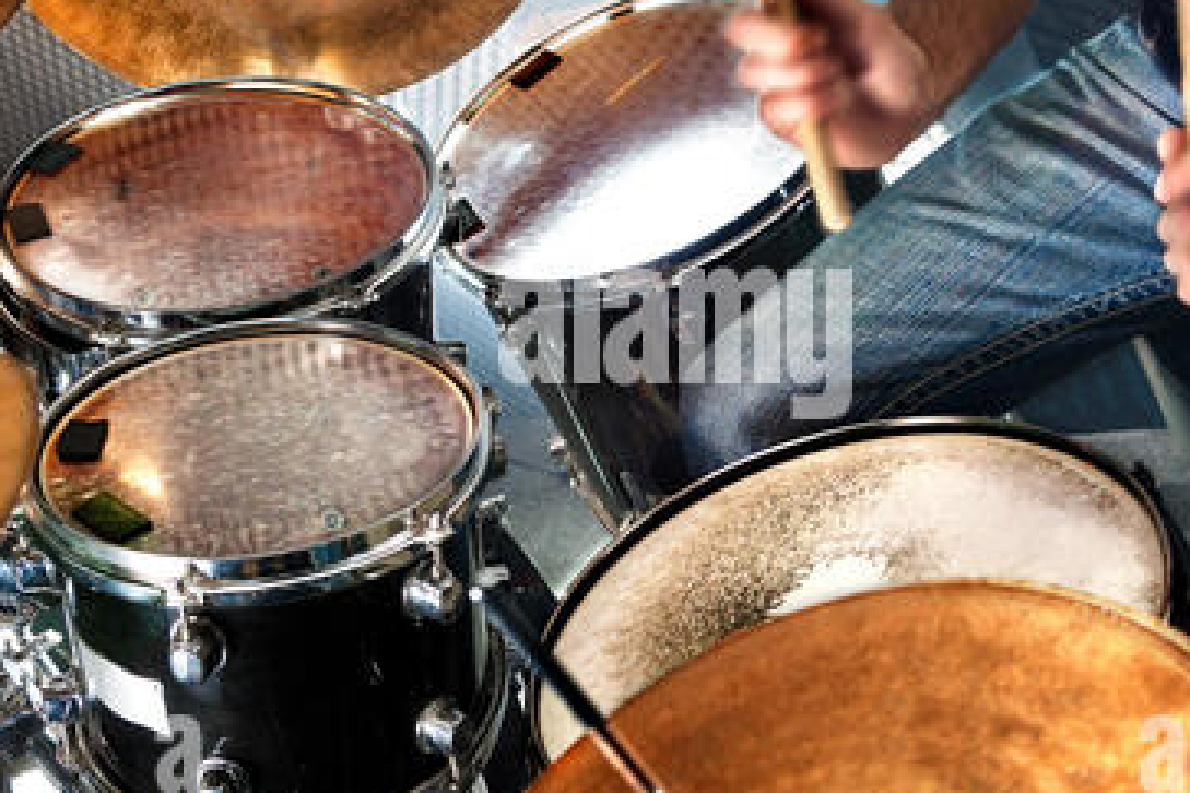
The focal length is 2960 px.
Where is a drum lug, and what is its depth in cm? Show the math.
Position in the image: (444, 735)
Edge pixels: (431, 702), (460, 784)
Apparent span = sqrt((460 - 431)^2 + (784 - 702)^2) = 87 px
Physical span ≈ 5.1 cm
Distance = focal length * physical span / apparent span = 2960 * 5.1 / 87 = 173.5 cm
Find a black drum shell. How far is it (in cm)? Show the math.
Position in the image: (290, 696)
Edge pixels: (86, 706), (486, 679)
Apparent span = sqrt((486 - 86)^2 + (706 - 679)^2) = 401 px
Physical span ≈ 23.0 cm
Distance = focal length * physical span / apparent span = 2960 * 23.0 / 401 = 169.8 cm
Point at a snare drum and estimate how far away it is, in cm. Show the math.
Position in the image: (860, 545)
Edge pixels: (558, 611), (1142, 493)
Apparent span = sqrt((1142 - 558)^2 + (611 - 493)^2) = 596 px
Physical span ≈ 33.2 cm
Distance = focal length * physical span / apparent span = 2960 * 33.2 / 596 = 164.9 cm
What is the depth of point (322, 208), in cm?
196.2
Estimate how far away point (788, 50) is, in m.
1.563
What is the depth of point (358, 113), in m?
2.043
